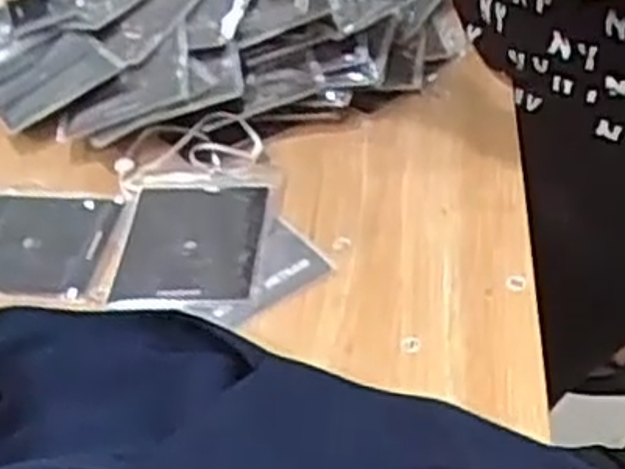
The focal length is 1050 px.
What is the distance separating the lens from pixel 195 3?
32.72 inches

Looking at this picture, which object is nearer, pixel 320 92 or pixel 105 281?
pixel 105 281

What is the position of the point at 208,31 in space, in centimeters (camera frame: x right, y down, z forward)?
(-7.3, -14.6, 78.2)

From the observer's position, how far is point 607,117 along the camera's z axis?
0.66 metres

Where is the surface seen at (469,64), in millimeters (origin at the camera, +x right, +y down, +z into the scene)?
(116, -125, 768)

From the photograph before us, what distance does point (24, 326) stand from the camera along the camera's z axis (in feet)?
1.97

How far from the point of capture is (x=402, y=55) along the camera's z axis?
2.520 ft

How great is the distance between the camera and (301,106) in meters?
0.73

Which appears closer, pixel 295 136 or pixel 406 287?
pixel 406 287

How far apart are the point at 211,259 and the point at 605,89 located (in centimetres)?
27.2

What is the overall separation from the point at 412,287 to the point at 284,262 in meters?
0.08

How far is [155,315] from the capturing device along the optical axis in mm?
595

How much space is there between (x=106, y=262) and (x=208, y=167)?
3.89 inches

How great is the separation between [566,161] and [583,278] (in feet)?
0.26

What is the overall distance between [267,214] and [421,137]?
12.8 cm

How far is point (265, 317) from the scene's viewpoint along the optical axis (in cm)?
58.8

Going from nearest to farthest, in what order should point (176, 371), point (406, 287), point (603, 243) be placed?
point (176, 371), point (406, 287), point (603, 243)

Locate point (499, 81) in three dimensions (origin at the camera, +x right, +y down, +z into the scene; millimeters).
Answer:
(134, -110, 745)

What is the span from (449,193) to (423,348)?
13.2cm

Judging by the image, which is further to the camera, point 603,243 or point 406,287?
point 603,243

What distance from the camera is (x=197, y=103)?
0.71m

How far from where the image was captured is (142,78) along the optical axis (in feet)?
2.42

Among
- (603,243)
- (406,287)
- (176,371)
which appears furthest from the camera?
(603,243)
